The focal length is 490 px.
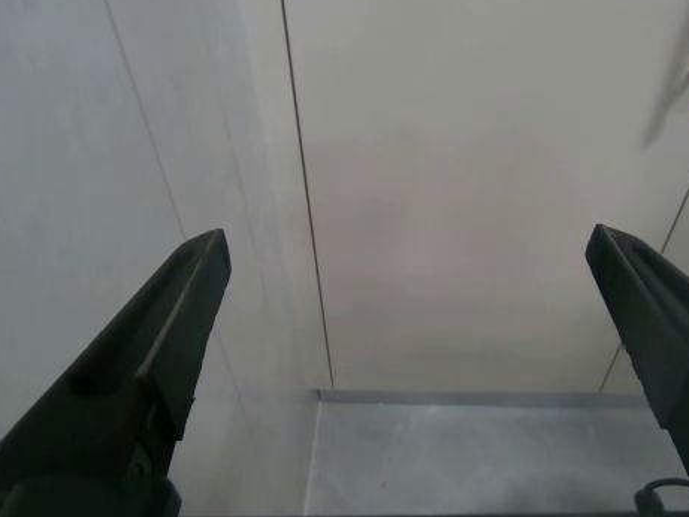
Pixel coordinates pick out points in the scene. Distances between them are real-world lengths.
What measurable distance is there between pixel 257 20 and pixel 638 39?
1.031 feet

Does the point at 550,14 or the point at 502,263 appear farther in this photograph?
the point at 502,263

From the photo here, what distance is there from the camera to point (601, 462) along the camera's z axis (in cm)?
69.6

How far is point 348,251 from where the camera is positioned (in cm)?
55.6

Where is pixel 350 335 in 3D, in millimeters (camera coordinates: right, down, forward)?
(9, 102, 648)

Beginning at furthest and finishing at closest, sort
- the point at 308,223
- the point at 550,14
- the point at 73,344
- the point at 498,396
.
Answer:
the point at 498,396
the point at 308,223
the point at 550,14
the point at 73,344

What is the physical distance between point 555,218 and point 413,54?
0.23 metres

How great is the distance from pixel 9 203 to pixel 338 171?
34.6 centimetres

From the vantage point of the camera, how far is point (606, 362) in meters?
0.64

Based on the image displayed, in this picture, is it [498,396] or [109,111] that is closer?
[109,111]

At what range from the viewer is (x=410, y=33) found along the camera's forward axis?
1.295 ft

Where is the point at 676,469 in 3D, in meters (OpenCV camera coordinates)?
(0.500, 0.319, 0.685)

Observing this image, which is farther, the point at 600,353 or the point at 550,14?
the point at 600,353

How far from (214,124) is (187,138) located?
50mm

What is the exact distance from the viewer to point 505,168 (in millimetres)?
462

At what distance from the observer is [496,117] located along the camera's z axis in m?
0.43

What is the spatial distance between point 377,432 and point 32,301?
2.107 feet

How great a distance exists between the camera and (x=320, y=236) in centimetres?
54.9

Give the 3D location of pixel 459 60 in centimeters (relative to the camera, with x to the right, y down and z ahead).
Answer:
(9.7, -16.7, 40.2)

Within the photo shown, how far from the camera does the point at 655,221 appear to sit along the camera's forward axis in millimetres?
486

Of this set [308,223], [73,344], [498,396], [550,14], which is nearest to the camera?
[73,344]

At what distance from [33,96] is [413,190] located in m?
0.36

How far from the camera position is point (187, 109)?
29.9 centimetres
